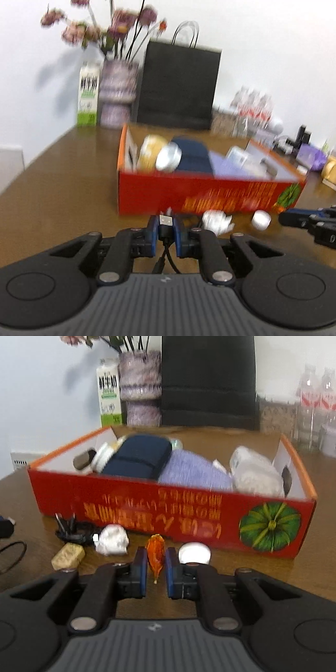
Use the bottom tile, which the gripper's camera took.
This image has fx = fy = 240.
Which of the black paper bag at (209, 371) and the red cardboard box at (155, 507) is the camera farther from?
I'd go with the black paper bag.
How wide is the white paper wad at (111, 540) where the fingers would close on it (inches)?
I'd say 1.4 in.
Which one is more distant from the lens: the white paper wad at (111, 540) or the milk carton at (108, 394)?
The milk carton is further away.
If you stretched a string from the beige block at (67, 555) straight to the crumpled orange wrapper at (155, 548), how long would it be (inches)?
I'd say 5.1 in.
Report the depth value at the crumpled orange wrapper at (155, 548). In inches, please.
Around 5.4 in.
